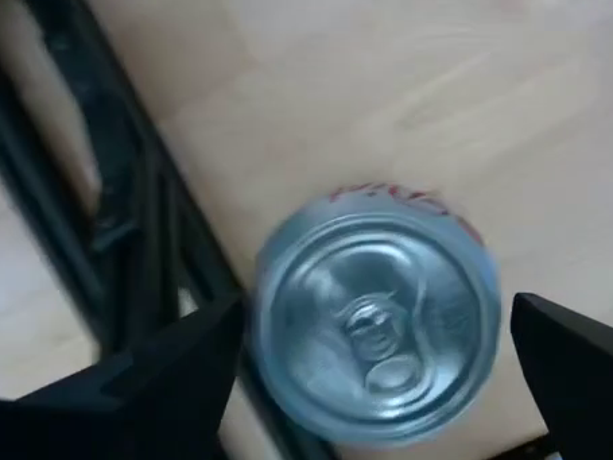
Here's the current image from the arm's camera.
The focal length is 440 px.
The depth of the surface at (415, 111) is 21.5 centimeters.
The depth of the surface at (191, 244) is 22.3 centimeters.
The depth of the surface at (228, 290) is 22.7 centimeters.
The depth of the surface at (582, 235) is 21.1 centimeters.
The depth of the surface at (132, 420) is 6.2 centimeters.
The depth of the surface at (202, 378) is 8.3 centimeters.
